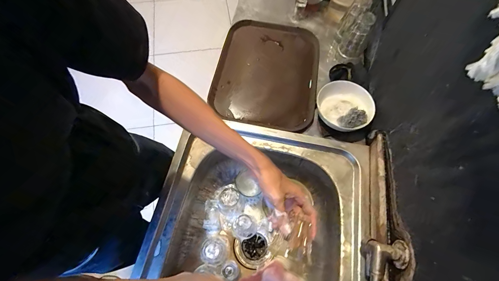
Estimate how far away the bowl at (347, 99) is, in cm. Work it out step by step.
Edge pixels: (317, 106), (375, 106)
True size ≈ 15.8 cm
Size in pixels = 375 - 317 = 58 px
Focal length ≈ 240 px
Distance = focal length · true size / size in pixels = 240 · 15.8 / 58 = 65.4 cm
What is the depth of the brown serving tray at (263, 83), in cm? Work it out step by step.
Edge pixels: (215, 69), (317, 89)
True size ≈ 33.1 cm
Size in pixels = √((317 - 215)² + (89 - 69)²) = 104 px
Distance = focal length · true size / size in pixels = 240 · 33.1 / 104 = 76.4 cm
